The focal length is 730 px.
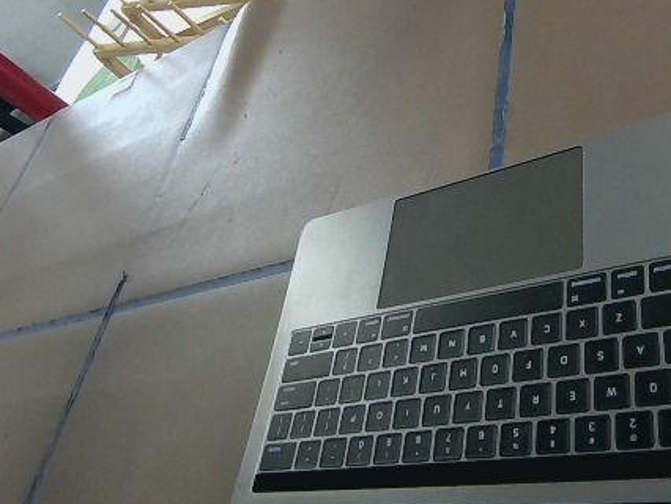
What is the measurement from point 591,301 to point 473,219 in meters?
0.106

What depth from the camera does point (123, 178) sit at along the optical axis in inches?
33.29

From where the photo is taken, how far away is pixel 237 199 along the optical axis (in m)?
0.658

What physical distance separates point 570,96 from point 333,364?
0.229 meters

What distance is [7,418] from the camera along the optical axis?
711 mm

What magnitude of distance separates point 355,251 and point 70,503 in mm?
291

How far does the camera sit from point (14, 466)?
65.3 centimetres

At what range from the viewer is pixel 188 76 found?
0.894 meters

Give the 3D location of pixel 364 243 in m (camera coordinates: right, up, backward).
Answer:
(0.020, 0.006, -0.502)

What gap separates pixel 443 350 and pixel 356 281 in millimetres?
98

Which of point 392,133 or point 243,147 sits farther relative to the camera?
point 243,147

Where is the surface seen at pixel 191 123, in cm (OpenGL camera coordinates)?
(-15.9, 14.2, -81.3)

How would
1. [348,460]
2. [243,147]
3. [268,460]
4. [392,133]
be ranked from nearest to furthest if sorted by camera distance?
[348,460] < [268,460] < [392,133] < [243,147]

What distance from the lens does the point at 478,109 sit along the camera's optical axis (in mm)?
509

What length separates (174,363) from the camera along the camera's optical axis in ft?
1.913

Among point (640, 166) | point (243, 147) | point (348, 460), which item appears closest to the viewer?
point (640, 166)

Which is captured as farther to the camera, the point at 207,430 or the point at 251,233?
the point at 251,233

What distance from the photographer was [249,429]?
1.601 ft

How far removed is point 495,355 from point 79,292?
50.7cm

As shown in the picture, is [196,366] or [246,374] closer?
[246,374]

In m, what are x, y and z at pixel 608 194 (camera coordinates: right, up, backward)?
(0.150, 0.031, -0.388)

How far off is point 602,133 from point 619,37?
80 mm

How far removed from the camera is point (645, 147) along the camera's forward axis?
1.276 feet
